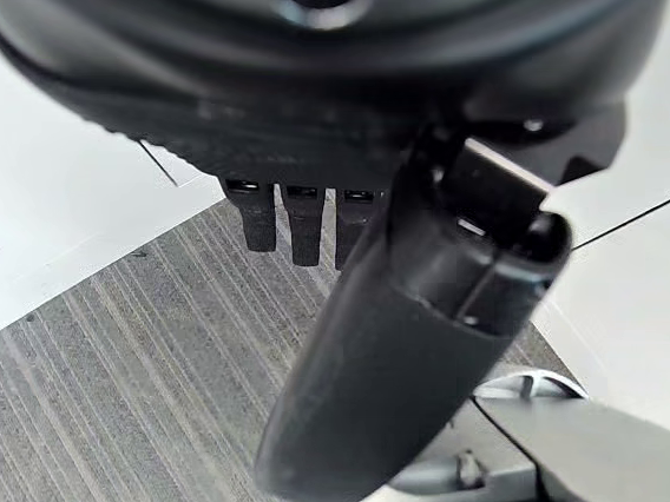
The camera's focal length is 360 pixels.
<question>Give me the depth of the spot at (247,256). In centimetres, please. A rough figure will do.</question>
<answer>69 cm</answer>
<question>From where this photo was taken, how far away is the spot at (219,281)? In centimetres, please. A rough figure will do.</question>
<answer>68 cm</answer>
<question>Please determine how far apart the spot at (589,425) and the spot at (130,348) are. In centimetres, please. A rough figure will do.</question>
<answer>73 cm</answer>
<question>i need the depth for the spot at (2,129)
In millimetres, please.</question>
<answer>340 mm</answer>
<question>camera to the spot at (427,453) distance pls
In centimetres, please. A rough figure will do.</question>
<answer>6 cm</answer>
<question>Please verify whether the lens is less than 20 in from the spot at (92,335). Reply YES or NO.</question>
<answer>NO</answer>
